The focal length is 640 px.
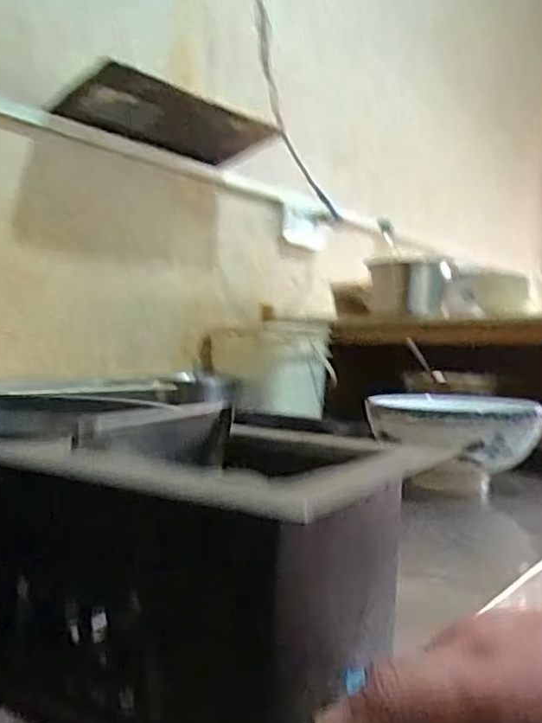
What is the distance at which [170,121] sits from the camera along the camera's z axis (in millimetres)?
1099

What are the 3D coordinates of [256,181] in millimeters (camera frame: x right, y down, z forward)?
(-31, -366, 1330)

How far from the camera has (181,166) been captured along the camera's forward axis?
3.955ft

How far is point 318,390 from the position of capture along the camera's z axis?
48.88 inches

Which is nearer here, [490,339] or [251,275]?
[490,339]

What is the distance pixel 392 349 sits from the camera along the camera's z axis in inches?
50.41

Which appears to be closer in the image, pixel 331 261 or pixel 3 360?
pixel 3 360

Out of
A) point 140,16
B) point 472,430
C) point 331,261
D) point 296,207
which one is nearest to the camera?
point 472,430

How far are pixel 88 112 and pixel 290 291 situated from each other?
2.157ft

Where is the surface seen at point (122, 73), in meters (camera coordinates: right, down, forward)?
(-0.218, -0.421, 0.962)

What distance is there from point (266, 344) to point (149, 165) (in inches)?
15.11

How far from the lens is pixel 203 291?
1.187m

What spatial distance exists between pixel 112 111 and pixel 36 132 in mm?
123

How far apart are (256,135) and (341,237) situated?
0.403m

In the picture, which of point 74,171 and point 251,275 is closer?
point 74,171

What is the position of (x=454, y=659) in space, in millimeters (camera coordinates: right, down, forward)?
(62, 101, 212)

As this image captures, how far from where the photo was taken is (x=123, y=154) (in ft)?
3.703

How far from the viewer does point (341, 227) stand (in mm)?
1545

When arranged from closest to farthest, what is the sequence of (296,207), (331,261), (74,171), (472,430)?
(472,430), (74,171), (296,207), (331,261)

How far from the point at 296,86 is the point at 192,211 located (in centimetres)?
46.4

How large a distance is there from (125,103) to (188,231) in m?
0.326

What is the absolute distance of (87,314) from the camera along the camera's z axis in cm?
103.6

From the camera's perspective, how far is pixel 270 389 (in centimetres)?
119.5
